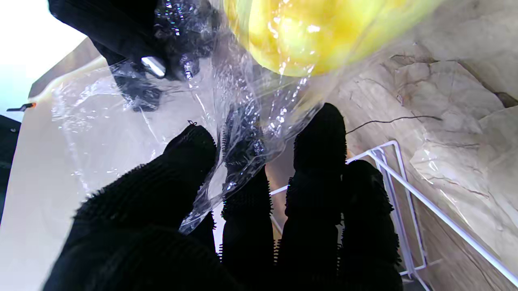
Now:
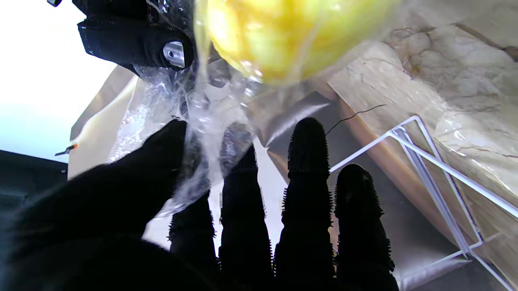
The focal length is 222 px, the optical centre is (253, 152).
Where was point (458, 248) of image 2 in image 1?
[405, 268]
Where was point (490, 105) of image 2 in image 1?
[469, 142]
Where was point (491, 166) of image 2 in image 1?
[455, 198]
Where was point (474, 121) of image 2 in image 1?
[450, 154]
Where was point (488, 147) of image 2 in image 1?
[456, 181]
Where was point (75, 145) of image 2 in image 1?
[33, 104]
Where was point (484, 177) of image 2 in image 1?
[445, 207]
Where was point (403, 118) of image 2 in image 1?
[382, 141]
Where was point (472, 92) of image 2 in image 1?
[456, 128]
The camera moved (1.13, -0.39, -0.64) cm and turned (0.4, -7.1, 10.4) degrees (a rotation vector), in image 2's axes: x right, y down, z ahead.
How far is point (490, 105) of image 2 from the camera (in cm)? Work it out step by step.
Same point in image 1: (469, 142)
Lens distortion: too large to triangulate
Estimated depth ~ 12.8 cm
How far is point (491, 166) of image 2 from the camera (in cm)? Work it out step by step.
Same point in image 1: (455, 198)
Lens distortion: small
Corrected for the turn = (455, 198) rotated by (-0.4, 7.1, -10.4) degrees = (518, 161)
Parallax in x = 518 - 491 = 27 px
Pixels from centre = 518 - 253 = 265 px
Depth = (focal length * move right - pixels from centre * move ahead) / parallax = (222 * 1.13 - 265 * (-0.64)) / 27 = (250.86 - (-169.6)) / 27 = 420.46 / 27 = 15.6 cm
